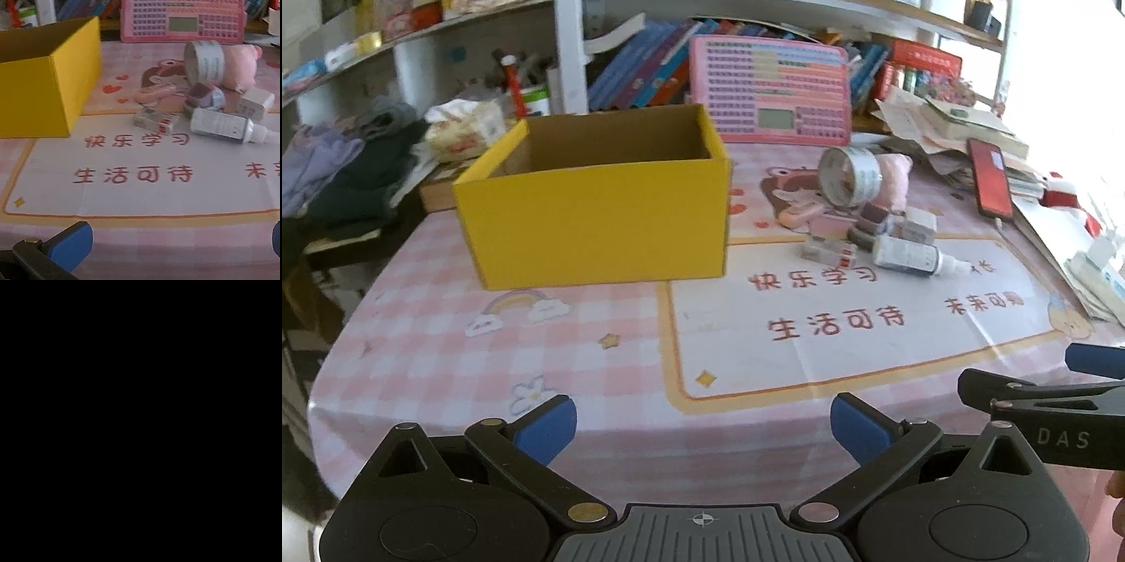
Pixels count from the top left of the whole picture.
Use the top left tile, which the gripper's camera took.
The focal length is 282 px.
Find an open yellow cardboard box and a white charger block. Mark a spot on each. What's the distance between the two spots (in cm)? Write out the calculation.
Open yellow cardboard box: at (14, 95), depth ≈ 31.1 cm
White charger block: at (255, 103), depth ≈ 39.0 cm
Offset across the image ≈ 32.2 cm
Depth offset = 39.0 − 31.1 = 7.9 cm
Total distance = √(offset across the image² + depth offset²) = √(32.2² + 7.9²) = 33.2 cm
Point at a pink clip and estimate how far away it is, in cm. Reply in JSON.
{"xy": [153, 93], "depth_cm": 42.8}
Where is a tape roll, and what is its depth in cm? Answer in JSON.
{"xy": [204, 62], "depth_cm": 41.5}
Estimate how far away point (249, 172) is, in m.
0.319
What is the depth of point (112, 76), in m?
0.505
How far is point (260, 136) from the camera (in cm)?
34.8
